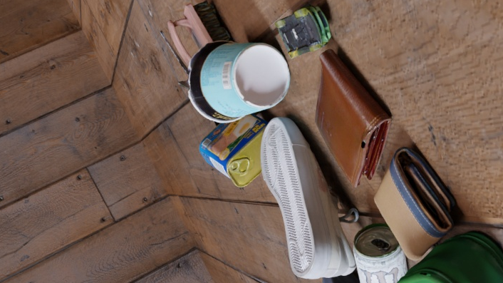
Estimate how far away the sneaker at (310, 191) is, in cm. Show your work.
Edges: (277, 117), (327, 278)
Actual size across the view ≈ 21.9 cm
Size in pixels = √((327 - 277)² + (278 - 117)²) = 169 px
Focal length ≈ 650 px
Distance from the camera = focal length × actual size / size in pixels = 650 × 21.9 / 169 = 84.2 cm
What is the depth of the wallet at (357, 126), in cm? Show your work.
Edges: (326, 49), (355, 187)
Actual size across the view ≈ 14.7 cm
Size in pixels = √((355 - 326)² + (187 - 49)²) = 141 px
Distance from the camera = focal length × actual size / size in pixels = 650 × 14.7 / 141 = 67.8 cm
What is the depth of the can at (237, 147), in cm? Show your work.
Edges: (243, 117), (243, 187)
Actual size across the view ≈ 10.2 cm
Size in pixels = 187 - 117 = 70 px
Distance from the camera = focal length × actual size / size in pixels = 650 × 10.2 / 70 = 94.7 cm
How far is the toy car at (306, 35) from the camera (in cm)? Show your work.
Edges: (281, 41), (328, 22)
Actual size across the view ≈ 5.1 cm
Size in pixels = √((328 - 281)² + (41 - 22)²) = 51 px
Distance from the camera = focal length × actual size / size in pixels = 650 × 5.1 / 51 = 65.0 cm
